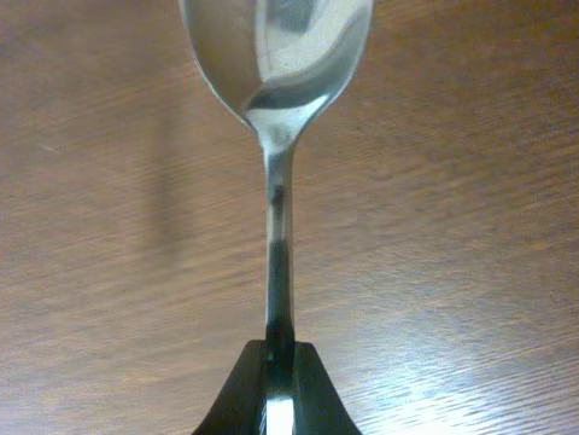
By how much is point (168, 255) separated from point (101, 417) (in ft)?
0.31

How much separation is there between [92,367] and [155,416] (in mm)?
42

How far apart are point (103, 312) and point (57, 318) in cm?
2.5

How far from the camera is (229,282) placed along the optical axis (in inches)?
7.84

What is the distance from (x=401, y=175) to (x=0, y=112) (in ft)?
0.67

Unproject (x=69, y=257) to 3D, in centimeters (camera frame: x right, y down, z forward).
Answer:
(-11.3, 2.1, 19.6)

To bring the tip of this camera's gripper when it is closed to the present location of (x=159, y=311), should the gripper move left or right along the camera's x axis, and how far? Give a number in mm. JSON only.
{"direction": "left", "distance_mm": 63}

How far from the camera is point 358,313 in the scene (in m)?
0.20

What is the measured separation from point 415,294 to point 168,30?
0.18 m

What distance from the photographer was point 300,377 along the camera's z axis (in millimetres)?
72

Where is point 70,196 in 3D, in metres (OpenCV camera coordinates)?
(-0.111, -0.011, 0.193)

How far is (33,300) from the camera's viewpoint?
19.7 cm

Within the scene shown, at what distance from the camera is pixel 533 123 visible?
19.9 cm

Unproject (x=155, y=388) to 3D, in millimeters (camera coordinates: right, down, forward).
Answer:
(-71, 90, 202)

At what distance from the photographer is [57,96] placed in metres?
0.19

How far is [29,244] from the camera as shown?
19.5cm

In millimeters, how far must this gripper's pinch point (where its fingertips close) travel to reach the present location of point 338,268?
110

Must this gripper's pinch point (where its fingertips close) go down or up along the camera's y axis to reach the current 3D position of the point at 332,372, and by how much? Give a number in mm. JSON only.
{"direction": "down", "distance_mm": 46}

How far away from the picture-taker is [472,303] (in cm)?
20.5

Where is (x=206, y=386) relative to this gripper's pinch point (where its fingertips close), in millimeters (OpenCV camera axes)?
(-40, 54, 108)

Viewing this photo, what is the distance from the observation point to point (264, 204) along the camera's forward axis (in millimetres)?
197

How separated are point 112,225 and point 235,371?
14.6 cm
